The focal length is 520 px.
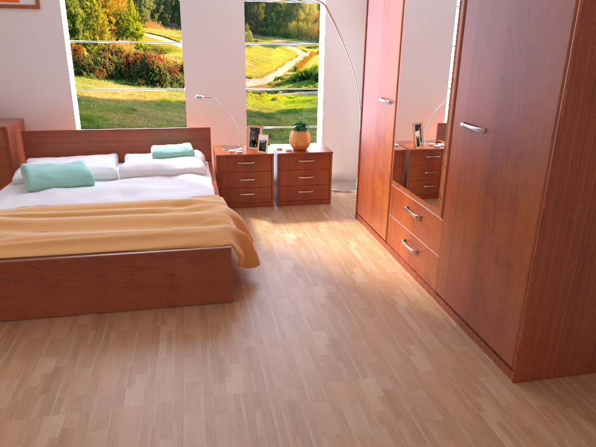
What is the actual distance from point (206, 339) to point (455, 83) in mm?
1583

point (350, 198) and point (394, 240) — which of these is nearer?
point (394, 240)

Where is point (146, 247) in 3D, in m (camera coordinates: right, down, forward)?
(-0.71, 0.11, 2.44)

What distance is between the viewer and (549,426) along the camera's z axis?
177 cm

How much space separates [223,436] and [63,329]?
104cm

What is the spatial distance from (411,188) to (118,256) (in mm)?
1553

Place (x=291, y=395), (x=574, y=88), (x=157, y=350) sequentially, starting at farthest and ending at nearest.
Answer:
(x=157, y=350) > (x=291, y=395) > (x=574, y=88)

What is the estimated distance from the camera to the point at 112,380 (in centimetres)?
198

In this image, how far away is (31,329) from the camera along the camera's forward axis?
2.32 meters

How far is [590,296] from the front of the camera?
1.93 m

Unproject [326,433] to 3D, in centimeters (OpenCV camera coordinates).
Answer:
(10, 70, 173)

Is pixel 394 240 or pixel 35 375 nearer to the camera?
pixel 35 375

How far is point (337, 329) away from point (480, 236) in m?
0.75

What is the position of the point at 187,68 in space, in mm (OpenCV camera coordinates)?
(-917, -1277, 4267)

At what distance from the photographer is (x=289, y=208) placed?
4.05 metres

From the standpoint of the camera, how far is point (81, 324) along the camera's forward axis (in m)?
2.36

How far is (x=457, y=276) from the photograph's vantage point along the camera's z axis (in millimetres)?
2383

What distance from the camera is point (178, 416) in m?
1.80

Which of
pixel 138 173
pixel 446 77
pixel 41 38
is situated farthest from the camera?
pixel 41 38

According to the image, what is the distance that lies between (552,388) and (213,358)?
1.33 metres

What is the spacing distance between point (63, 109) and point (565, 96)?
12.4 feet

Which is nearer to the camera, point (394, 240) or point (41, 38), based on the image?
point (394, 240)

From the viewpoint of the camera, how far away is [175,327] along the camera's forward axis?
92.6 inches
